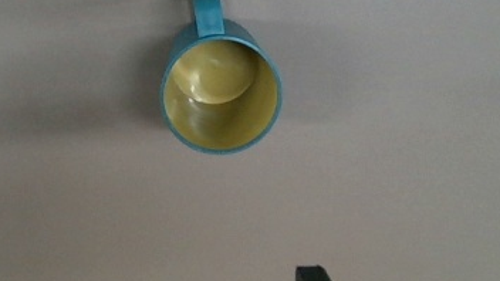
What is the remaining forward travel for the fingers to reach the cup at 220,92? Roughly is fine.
30 cm.
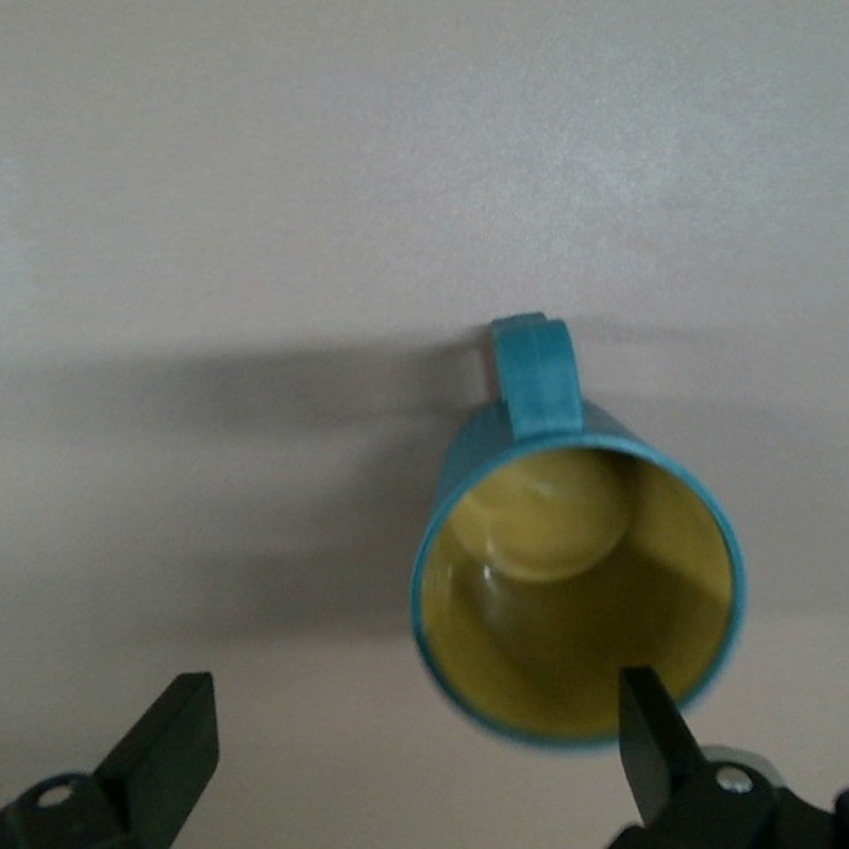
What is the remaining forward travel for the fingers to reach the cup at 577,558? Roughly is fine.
9 cm.
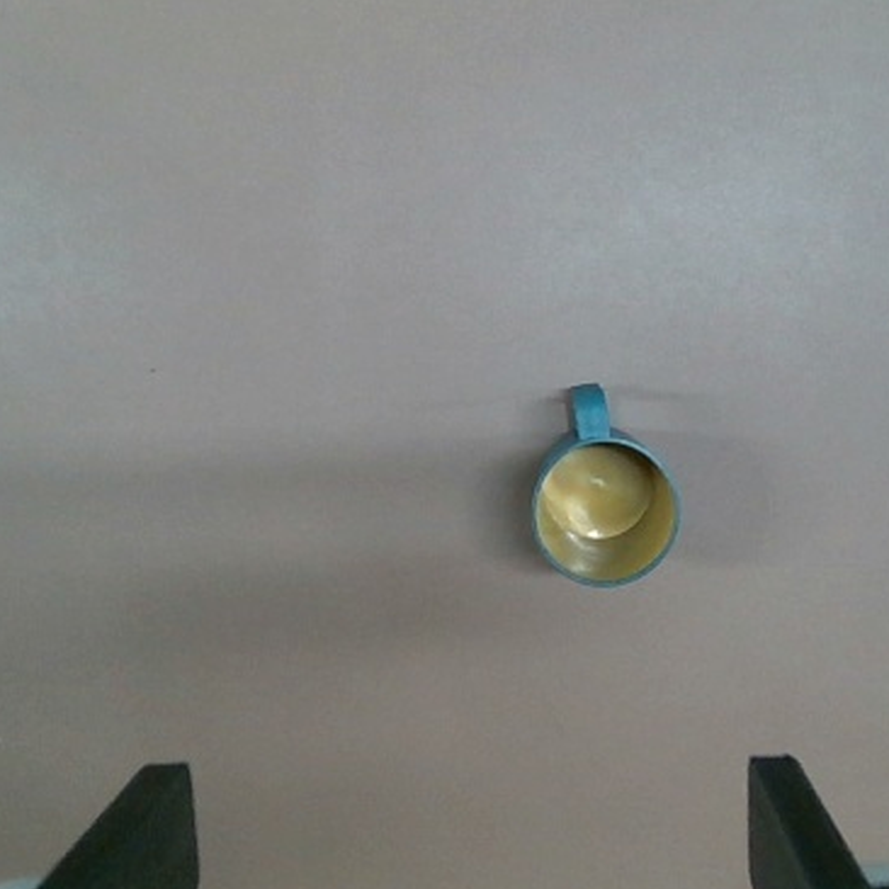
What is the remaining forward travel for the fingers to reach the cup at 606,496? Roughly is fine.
44 cm.
